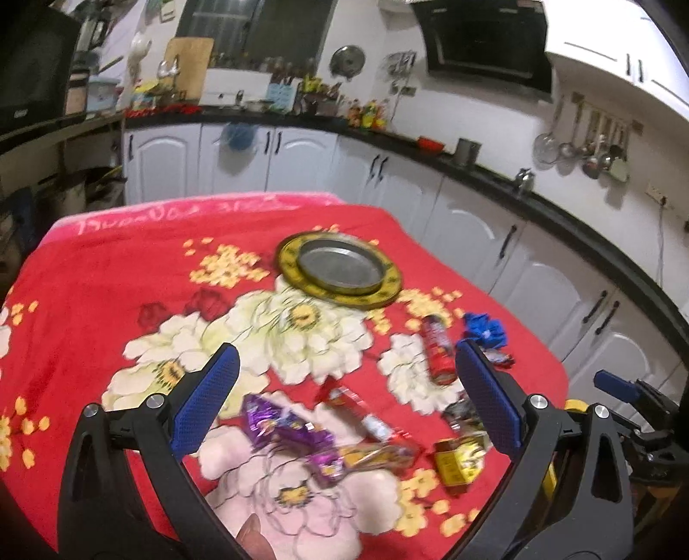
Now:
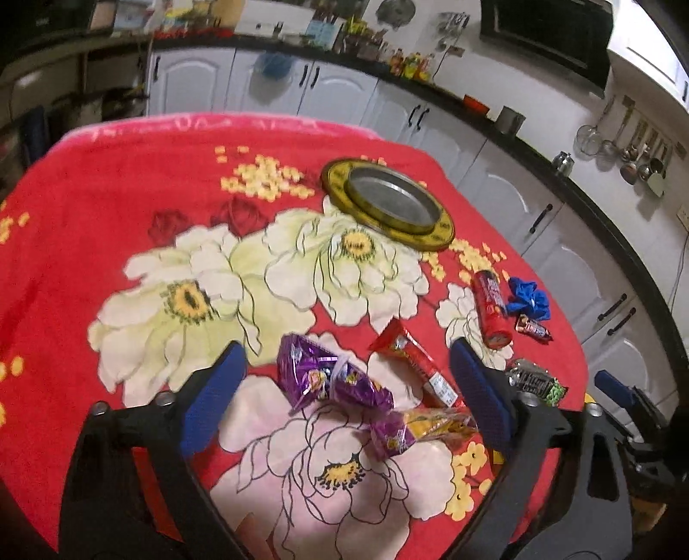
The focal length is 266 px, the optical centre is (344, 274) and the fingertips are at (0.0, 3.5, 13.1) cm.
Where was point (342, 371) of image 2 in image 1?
[286, 419]
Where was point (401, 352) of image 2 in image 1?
[337, 402]
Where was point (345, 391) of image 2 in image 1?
[289, 433]
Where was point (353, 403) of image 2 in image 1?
[299, 442]
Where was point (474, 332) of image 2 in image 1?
[420, 374]
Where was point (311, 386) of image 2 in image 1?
[263, 430]
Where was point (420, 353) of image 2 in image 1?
[352, 401]
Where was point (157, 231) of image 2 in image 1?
[144, 320]
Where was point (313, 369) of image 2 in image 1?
[265, 418]
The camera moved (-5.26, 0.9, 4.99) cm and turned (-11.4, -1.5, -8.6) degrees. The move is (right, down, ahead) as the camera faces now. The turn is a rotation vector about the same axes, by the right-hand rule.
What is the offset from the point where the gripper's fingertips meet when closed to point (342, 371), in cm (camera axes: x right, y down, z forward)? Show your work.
In image 1: (286, 419)
Lens distortion: too large to triangulate
Estimated depth ≈ 14.8 cm
Right of the camera ≈ -0.1 cm
Down from the camera ≈ 5.7 cm
Offset = (right, down, depth) - fingertips = (-0.1, 5.7, 14.8) - (0.0, 3.5, 13.1) = (-0.1, 2.2, 1.7) cm
Between the fingers? no
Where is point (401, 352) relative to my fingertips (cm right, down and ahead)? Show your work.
In image 1: (337, 402)
Lens distortion: small
Without the rotation = (337, 402) rotated by (11.4, 1.5, 8.6) degrees = (330, 340)
Disparity in x = 330 - 401 = -71 px
Pixels from centre = 330 - 344 = -14 px
Depth = (focal length · move right - pixels from centre · move ahead) / disparity = (266 · (-5.26) - (-14) · 4.99) / (-71) = (-1399.16 - (-69.86)) / (-71) = -1329.3 / (-71) = 18.7 cm
Right of the camera ≈ 4.2 cm
Down from the camera ≈ 5.8 cm
Offset = (right, down, depth) - fingertips = (4.2, 5.8, 18.7) - (0.0, 3.5, 13.1) = (4.2, 2.3, 5.6) cm
Between the fingers? no
